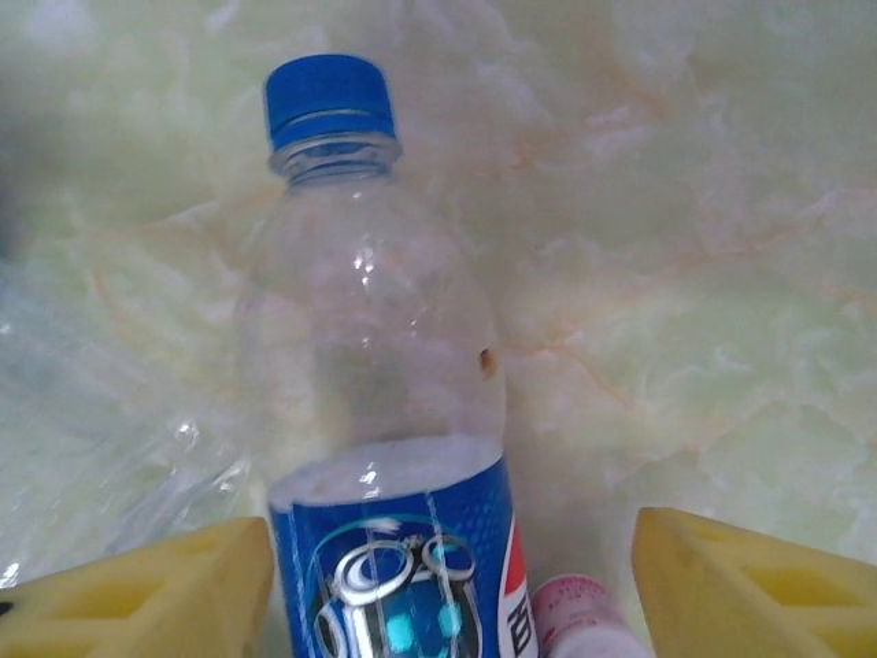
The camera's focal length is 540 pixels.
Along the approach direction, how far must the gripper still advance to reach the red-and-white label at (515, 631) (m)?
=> 0.009m
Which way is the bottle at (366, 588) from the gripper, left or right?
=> left
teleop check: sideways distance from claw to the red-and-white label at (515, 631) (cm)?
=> right 1.4cm
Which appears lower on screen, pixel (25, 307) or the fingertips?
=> the fingertips
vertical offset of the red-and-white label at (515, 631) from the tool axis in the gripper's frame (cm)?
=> down 3.7cm
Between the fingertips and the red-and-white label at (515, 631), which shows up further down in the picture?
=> the red-and-white label at (515, 631)
